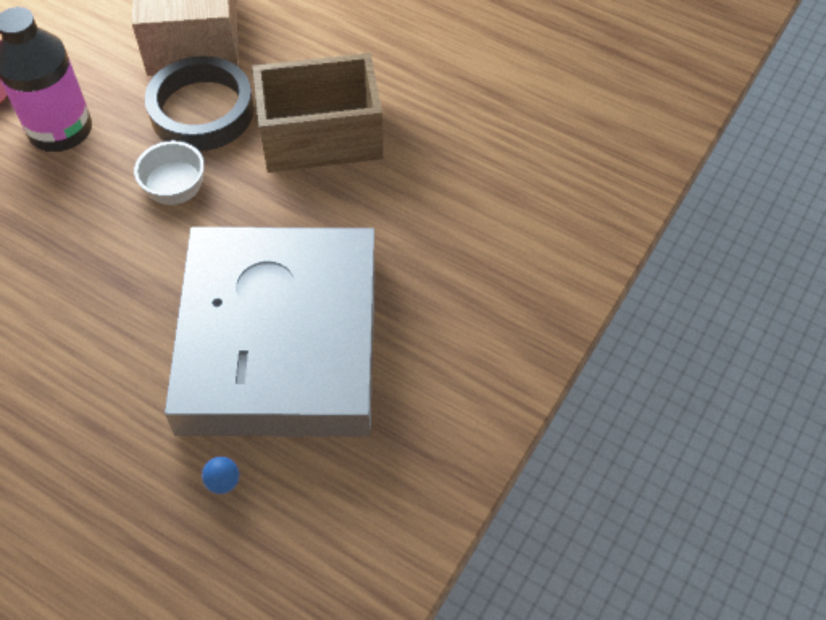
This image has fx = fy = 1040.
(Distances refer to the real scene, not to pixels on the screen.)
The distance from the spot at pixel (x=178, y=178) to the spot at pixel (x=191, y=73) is 118 mm.
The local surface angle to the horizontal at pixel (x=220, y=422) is 89°.
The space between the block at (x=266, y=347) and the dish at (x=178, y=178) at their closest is 53 mm.
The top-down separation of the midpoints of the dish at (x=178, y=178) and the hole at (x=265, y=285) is 165 mm.
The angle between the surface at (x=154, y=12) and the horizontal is 0°.
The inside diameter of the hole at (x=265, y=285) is 47 mm.
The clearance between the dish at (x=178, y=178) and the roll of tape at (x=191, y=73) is 9 mm.
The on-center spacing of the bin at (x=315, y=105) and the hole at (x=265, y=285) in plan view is 193 mm.
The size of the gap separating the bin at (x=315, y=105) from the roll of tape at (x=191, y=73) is 7 mm.
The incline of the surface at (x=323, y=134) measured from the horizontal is 90°.
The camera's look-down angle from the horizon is 58°.
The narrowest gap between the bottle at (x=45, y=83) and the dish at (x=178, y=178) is 71 mm.
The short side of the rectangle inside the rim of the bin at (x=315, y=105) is 59 mm.
